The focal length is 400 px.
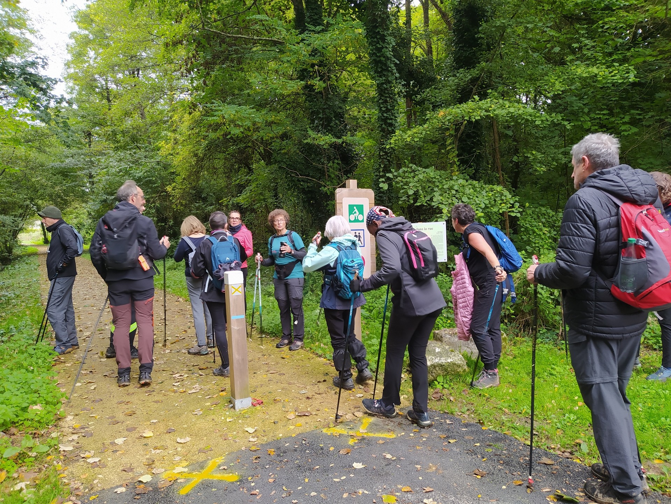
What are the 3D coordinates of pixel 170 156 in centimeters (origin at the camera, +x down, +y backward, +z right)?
(-420, -1777, -733)

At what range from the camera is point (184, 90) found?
17.3m

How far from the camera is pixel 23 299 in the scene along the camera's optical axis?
11.3 meters

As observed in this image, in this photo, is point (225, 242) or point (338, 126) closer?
point (225, 242)

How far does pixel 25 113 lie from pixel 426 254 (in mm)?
10687

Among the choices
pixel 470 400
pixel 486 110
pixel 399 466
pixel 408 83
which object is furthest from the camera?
pixel 408 83

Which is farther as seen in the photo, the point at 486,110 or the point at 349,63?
the point at 349,63

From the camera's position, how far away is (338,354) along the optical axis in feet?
15.9

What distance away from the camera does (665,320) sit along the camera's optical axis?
471 cm

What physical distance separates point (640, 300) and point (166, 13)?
14487mm

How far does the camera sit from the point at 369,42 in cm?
1036

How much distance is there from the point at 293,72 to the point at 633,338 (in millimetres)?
10874

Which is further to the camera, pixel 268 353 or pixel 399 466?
pixel 268 353

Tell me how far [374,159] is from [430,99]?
220 cm

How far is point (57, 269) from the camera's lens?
622 centimetres

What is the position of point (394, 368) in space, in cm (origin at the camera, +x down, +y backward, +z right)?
(114, -393, 57)

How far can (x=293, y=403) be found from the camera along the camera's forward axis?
458 centimetres

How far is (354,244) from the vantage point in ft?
14.5

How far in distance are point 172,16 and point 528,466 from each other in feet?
47.7

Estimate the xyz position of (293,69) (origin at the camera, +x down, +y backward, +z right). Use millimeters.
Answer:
(-5022, -11078, -1172)

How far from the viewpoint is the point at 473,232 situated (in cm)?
462

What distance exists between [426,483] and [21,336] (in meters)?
7.15

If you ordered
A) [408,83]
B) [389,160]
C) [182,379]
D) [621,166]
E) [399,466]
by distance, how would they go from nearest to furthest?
[621,166] → [399,466] → [182,379] → [389,160] → [408,83]
